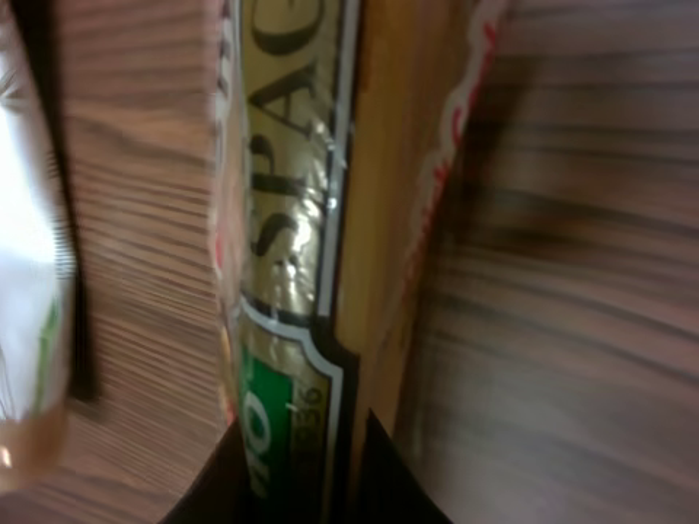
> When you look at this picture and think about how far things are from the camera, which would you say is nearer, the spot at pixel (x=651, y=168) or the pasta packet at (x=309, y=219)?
It's the pasta packet at (x=309, y=219).
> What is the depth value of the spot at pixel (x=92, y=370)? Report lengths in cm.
It's 19.8 cm away.
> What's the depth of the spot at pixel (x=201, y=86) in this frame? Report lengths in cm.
The spot at pixel (x=201, y=86) sits about 13.8 cm away.
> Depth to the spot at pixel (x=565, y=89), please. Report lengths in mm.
I'd say 107 mm.
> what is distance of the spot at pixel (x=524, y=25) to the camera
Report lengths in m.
Depth: 0.106 m.
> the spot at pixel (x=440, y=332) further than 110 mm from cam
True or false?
true
